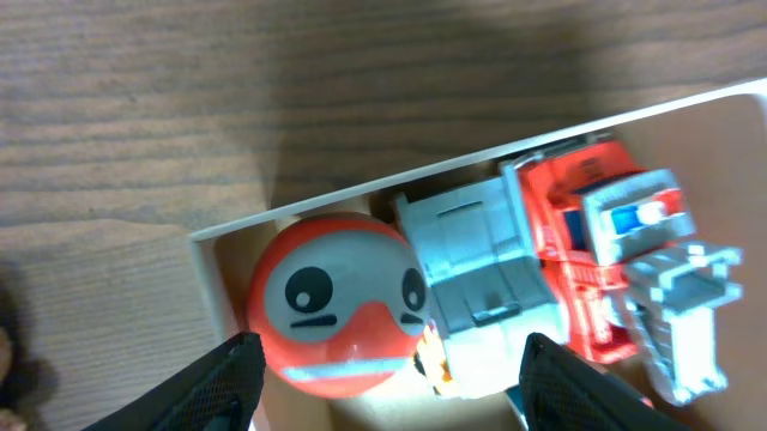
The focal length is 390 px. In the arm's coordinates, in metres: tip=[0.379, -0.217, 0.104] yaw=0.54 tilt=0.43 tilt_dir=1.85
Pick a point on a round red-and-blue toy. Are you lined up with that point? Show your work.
Round red-and-blue toy: at (337, 301)
Going straight down, the gripper lands at: (375, 319)
Offset right in the image ≈ -0.012 m
Offset up in the image ≈ 0.006 m
Image right, in the arm's axes = (cos(yaw), sin(yaw)) = (cos(0.54), sin(0.54)) = (0.858, 0.514)
Image up, in the arm's axes = (-sin(yaw), cos(yaw)) = (-0.514, 0.858)
Move = offset right × image right + offset up × image up = -0.012 × (0.858, 0.514) + 0.006 × (-0.514, 0.858) = (-0.013, -0.001) m
Target = tip + move = (0.379, -0.217) + (-0.013, -0.001) = (0.366, -0.218) m
Distance to move = √((-0.013)² + (-0.001)²) = 0.013 m
Lined up (within 0.02 m)? 0.013 < 0.02, so yes
